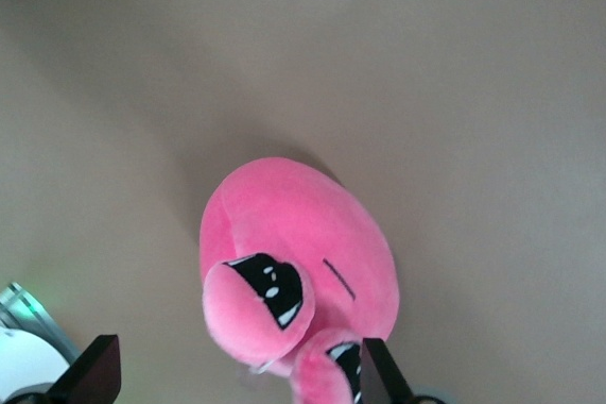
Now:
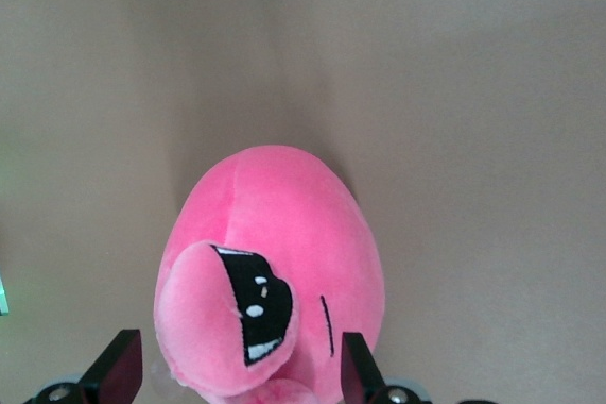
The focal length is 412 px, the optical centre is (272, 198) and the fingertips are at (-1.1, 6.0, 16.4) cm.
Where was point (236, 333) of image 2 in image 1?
[265, 312]
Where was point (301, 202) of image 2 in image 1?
[279, 199]
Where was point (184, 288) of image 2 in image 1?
[215, 300]
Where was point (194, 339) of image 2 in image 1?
[237, 329]
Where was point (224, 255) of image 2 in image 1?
[235, 265]
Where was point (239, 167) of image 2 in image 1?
[224, 195]
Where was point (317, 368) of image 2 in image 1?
[347, 311]
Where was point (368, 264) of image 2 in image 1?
[353, 218]
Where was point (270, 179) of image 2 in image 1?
[249, 193]
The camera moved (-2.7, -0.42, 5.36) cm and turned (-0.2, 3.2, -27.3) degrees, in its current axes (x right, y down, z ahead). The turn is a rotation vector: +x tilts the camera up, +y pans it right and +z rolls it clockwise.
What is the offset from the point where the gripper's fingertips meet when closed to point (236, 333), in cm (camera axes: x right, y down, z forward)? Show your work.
Same point in image 1: (265, 312)
Lens distortion: small
With the camera's turn undone = (265, 312) rotated by (0.2, -3.2, 27.3) degrees = (191, 290)
Disparity in x = 191 - 236 = -45 px
Pixels from centre = 191 - 272 = -81 px
Depth = (focal length * move right - pixels from centre * move ahead) / disparity = (412 * (-2.7) - (-81) * 5.36) / (-45) = (-1112.4 - (-434.16)) / (-45) = -678.24 / (-45) = 15.1 cm
Right of the camera = (x - centre x) * depth / focal length = (236 - 272) * 15.1 / 412 = -1.3 cm
Down from the camera = (y - centre y) * depth / focal length = (333 - 198) * 15.1 / 412 = 4.9 cm
From the fingertips = (right, down, depth) - fingertips = (-1.3, 4.9, 15.1) - (-1.1, 6.0, 16.4) = (-0.2, -1.1, -1.3) cm
Between the fingers? maybe
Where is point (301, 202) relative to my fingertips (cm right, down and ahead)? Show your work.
Same point in image 1: (279, 199)
Lens distortion: small
With the camera's turn undone = (279, 199) rotated by (0.2, -3.2, 27.3) degrees = (256, 195)
Disparity in x = 256 - 301 = -45 px
Pixels from centre = 256 - 272 = -16 px
Depth = (focal length * move right - pixels from centre * move ahead) / disparity = (412 * (-2.7) - (-16) * 5.36) / (-45) = (-1112.4 - (-85.76)) / (-45) = -1026.64 / (-45) = 22.8 cm
Right of the camera = (x - centre x) * depth / focal length = (301 - 272) * 22.8 / 412 = 1.6 cm
Down from the camera = (y - centre y) * depth / focal length = (202 - 198) * 22.8 / 412 = 0.2 cm
From the fingertips = (right, down, depth) - fingertips = (1.6, 0.2, 22.8) - (-1.1, 6.0, 16.4) = (2.7, -5.8, 6.4) cm
Between the fingers? no
